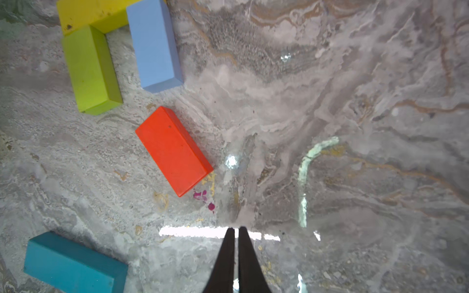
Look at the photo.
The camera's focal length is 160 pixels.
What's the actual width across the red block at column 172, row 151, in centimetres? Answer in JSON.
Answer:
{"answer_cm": 3.2}
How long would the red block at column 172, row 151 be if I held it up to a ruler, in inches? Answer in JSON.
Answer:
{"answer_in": 2.3}
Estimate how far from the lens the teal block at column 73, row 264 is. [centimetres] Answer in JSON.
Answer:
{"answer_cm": 14.0}
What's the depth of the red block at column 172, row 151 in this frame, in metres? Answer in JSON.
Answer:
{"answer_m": 0.123}
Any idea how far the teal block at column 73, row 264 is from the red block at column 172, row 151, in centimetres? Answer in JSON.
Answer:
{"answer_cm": 12.9}
